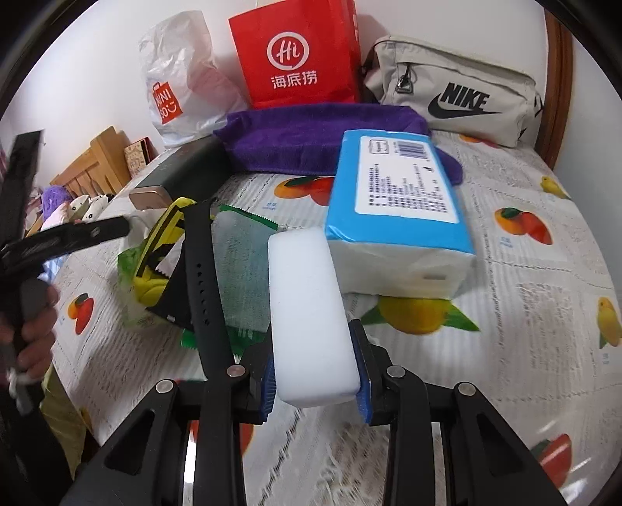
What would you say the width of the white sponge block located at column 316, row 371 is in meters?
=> 0.030
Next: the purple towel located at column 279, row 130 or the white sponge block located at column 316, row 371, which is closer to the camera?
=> white sponge block
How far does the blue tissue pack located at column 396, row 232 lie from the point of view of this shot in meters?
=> 0.124
